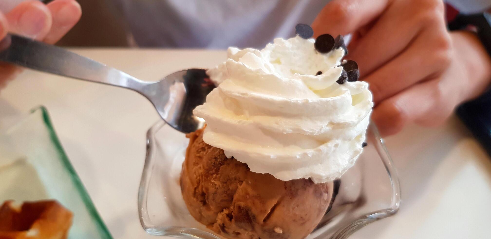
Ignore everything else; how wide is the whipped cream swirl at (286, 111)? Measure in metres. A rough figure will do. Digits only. 0.06
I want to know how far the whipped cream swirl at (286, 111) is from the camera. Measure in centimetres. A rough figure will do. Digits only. 12
